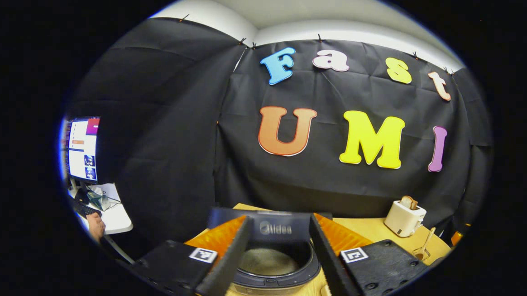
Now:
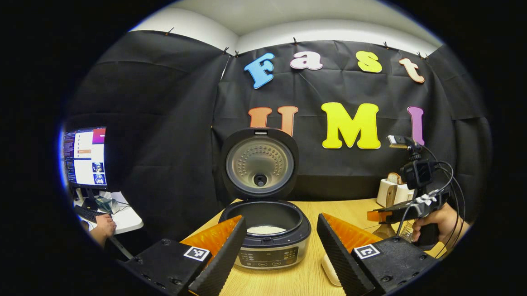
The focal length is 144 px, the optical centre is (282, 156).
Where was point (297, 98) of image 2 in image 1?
[317, 101]
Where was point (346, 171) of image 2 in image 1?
[360, 189]
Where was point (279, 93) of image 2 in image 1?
[297, 92]
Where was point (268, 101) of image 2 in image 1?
[283, 101]
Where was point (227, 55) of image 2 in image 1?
[244, 47]
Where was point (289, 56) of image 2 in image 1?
[312, 54]
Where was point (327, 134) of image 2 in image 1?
[346, 146]
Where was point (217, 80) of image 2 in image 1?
[229, 72]
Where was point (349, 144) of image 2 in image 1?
[369, 161]
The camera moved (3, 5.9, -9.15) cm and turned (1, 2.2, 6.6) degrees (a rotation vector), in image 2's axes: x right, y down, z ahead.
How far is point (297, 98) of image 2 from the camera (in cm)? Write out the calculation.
Match in image 1: (317, 101)
Lens distortion: too large to triangulate
Depth ~ 78.1 cm
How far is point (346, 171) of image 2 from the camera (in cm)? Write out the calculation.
Match in image 1: (360, 189)
Lens distortion: too large to triangulate
Depth ~ 70.7 cm
